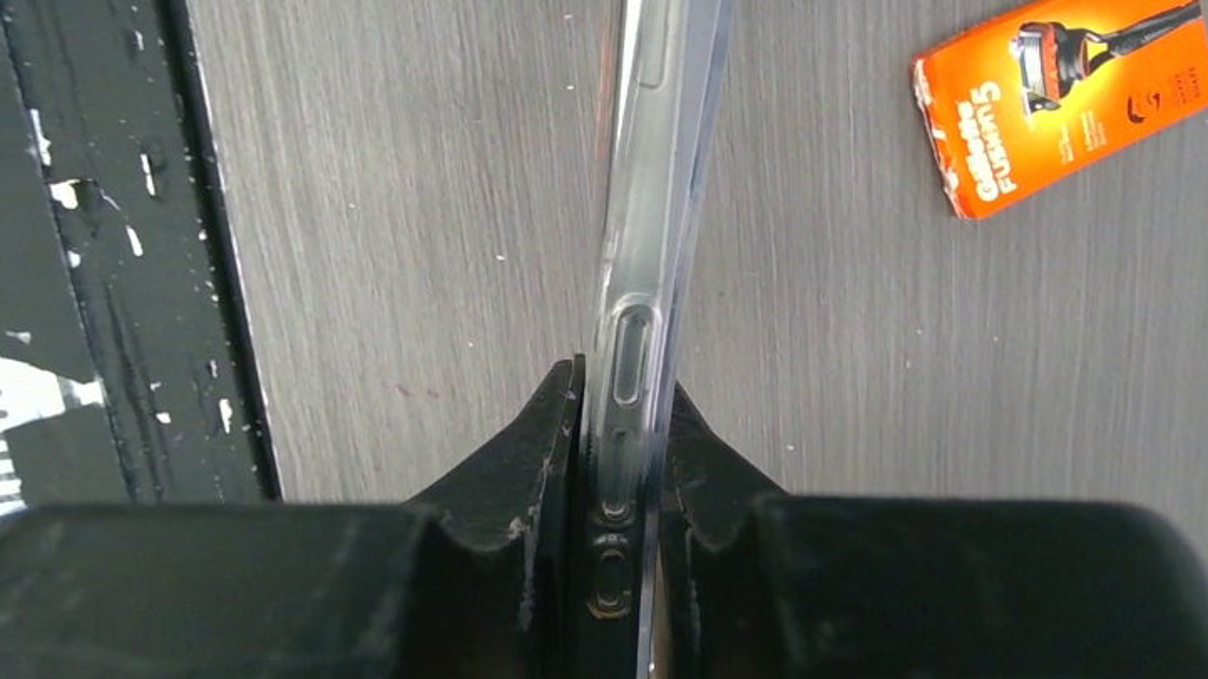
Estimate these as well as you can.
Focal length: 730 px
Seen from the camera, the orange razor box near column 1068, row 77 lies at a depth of 41 centimetres.
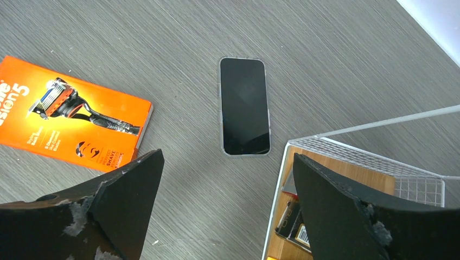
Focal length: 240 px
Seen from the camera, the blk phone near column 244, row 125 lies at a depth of 34 centimetres.
